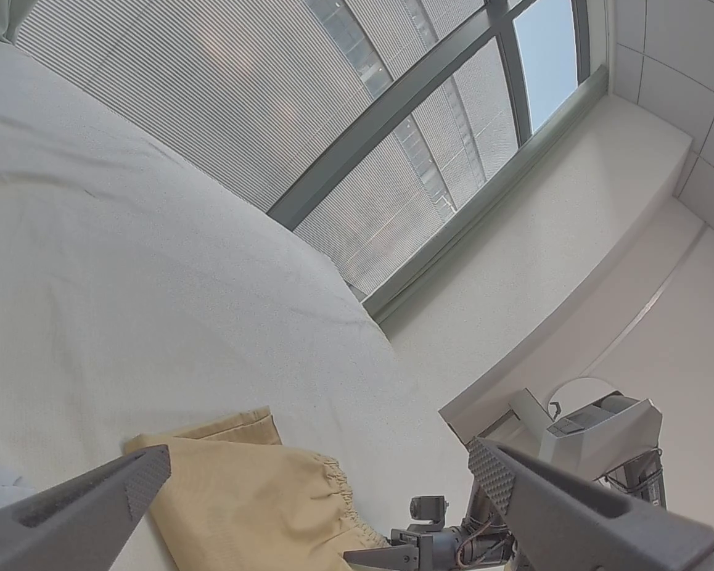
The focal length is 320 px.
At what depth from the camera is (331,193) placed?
5.042ft

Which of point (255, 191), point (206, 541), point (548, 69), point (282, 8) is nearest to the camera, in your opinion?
point (206, 541)

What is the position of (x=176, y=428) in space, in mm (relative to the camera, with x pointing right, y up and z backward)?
(-171, -139, -262)

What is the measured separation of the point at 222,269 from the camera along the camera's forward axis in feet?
1.99

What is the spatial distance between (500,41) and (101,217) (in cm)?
205.0

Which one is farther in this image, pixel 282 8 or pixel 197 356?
pixel 282 8

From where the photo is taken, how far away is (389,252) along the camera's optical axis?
207.8 centimetres

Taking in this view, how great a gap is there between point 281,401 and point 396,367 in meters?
0.77

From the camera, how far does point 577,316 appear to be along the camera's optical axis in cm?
237.2

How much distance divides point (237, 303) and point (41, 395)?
0.39 metres

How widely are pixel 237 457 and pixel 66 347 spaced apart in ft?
0.62

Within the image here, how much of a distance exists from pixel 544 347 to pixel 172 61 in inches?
115.03

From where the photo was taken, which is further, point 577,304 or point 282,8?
point 577,304

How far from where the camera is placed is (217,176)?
122.1 centimetres

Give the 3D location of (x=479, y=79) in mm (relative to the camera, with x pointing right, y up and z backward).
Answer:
(709, 1139, -1571)

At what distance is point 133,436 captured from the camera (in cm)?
21.6

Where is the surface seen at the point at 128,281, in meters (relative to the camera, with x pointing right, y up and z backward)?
(-0.291, 0.006, -0.348)

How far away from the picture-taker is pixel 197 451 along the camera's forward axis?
0.23 metres

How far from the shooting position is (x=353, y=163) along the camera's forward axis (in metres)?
1.44

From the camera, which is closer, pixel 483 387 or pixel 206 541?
pixel 206 541

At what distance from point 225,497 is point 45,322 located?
22.8 cm

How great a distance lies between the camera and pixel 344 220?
169.5 centimetres

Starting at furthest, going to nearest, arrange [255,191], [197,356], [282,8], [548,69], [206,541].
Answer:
1. [548,69]
2. [255,191]
3. [282,8]
4. [197,356]
5. [206,541]
